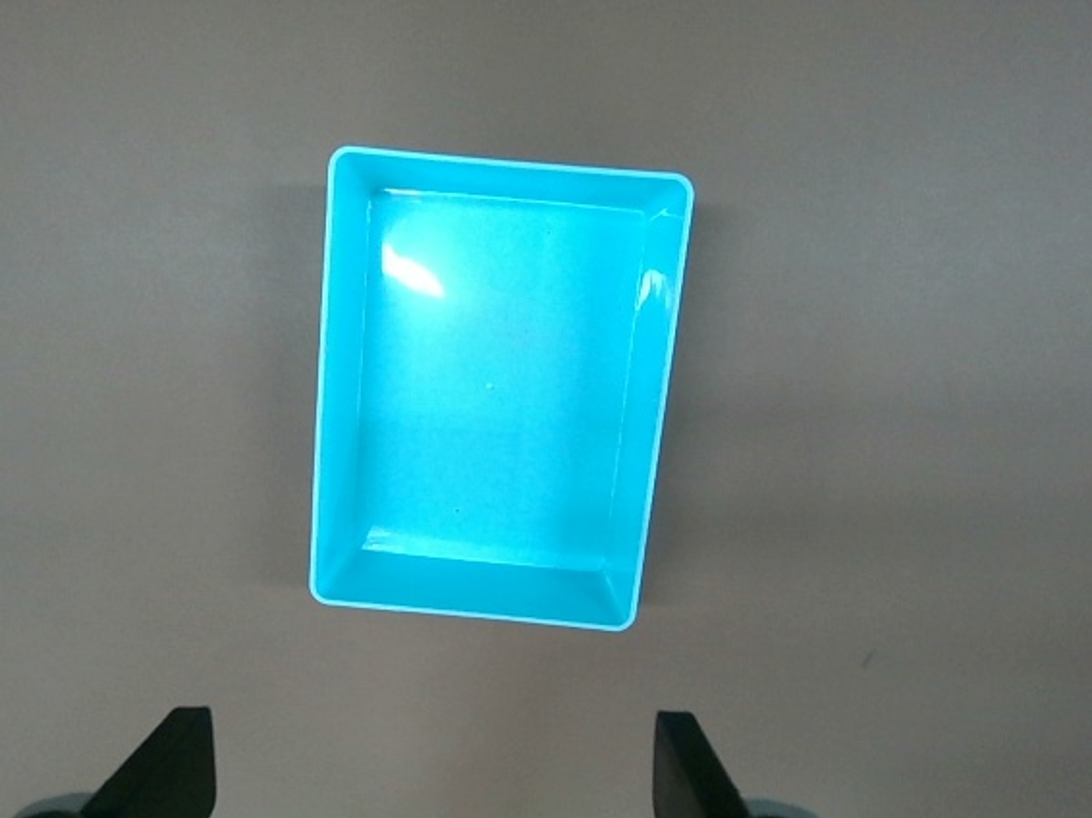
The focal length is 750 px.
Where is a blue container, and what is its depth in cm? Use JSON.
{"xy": [494, 388], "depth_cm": 61.9}
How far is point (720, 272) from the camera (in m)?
0.597
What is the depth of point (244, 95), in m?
0.576
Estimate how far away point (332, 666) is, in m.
0.675
